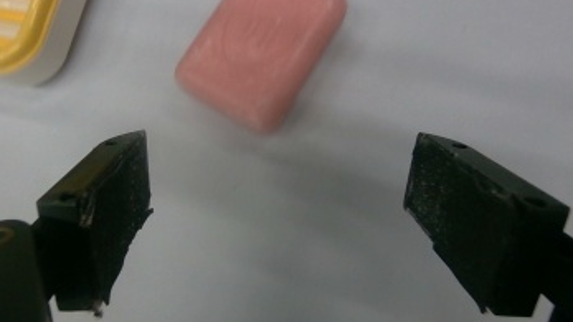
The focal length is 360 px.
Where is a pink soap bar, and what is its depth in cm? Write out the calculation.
Position in the image: (253, 53)
Opposite edges: (215, 11), (310, 68)
Size in the image = sqrt((310 - 215)^2 + (68 - 11)^2) = 111 px
Actual size: about 5.1 cm
Depth = focal length * actual size / size in the image = 360 * 5.1 / 111 = 16.5 cm
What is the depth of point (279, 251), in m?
0.167
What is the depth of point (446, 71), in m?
0.177
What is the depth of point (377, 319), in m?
0.156
